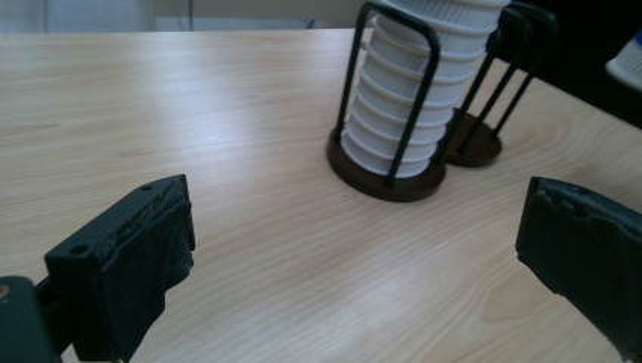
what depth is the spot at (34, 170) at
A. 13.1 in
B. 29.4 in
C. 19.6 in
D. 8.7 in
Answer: D
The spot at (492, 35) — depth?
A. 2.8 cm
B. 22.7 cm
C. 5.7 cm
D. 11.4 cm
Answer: B
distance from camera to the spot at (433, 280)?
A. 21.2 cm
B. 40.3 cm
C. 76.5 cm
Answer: A
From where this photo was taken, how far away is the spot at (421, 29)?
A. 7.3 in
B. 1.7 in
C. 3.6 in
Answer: A
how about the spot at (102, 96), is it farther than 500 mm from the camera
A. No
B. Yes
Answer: A
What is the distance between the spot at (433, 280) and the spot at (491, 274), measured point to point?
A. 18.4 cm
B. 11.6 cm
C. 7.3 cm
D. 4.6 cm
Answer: D
